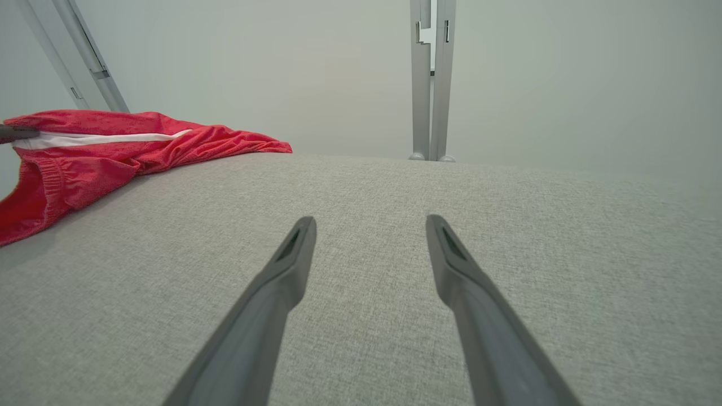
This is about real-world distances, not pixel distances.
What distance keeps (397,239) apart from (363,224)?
3.4cm

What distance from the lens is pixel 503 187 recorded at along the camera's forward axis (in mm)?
270

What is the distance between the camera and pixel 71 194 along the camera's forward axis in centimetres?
30.9

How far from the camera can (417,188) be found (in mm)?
280

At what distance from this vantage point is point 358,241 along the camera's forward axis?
215 mm

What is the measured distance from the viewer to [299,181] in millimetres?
317

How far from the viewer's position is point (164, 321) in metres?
0.174

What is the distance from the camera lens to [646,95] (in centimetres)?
44.3

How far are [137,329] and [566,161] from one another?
0.687 meters

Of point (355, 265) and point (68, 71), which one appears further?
point (68, 71)

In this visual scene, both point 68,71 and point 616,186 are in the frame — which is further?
point 68,71

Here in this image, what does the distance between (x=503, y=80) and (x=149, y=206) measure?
1.936 feet

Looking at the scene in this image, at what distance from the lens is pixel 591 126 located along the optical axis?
1.637 ft

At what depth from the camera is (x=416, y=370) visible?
135mm

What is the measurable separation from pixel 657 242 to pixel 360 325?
0.713 ft

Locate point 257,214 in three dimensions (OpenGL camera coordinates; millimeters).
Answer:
(-98, -12, -263)

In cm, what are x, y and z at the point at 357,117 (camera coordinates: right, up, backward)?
(-0.8, 20.3, -66.9)

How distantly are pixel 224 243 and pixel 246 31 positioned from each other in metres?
0.619

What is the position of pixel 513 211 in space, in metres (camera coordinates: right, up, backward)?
(0.128, -0.008, -0.232)

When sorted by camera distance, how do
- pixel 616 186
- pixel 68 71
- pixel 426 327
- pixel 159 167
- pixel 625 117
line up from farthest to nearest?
1. pixel 68 71
2. pixel 625 117
3. pixel 159 167
4. pixel 616 186
5. pixel 426 327

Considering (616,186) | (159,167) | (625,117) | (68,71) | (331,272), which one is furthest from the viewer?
(68,71)

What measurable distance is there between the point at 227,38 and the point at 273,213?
628 millimetres
